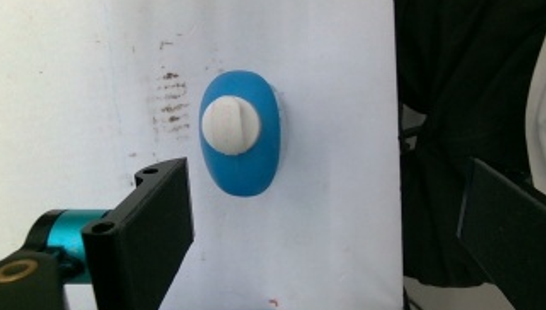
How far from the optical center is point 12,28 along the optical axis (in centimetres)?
41.7

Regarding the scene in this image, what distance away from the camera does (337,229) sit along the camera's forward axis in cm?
40.4

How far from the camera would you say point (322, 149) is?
400 millimetres

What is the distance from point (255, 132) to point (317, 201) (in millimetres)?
209

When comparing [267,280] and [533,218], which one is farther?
[267,280]

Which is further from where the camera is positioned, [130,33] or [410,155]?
[410,155]

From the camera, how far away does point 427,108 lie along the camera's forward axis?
17.82 inches

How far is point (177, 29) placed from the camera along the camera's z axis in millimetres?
403

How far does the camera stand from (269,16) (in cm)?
39.4

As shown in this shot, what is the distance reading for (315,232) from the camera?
0.406 metres

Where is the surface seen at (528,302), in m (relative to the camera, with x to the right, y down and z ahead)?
(0.056, 0.032, 0.076)

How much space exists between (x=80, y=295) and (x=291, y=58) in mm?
361

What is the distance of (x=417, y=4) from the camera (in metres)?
0.434

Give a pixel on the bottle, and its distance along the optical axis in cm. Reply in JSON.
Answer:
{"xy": [242, 143], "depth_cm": 21.2}

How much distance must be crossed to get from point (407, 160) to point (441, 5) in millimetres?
184

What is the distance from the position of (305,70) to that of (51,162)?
0.979 ft

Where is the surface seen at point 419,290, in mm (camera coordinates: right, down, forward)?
(433, 400, 1049)

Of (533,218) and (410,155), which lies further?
(410,155)
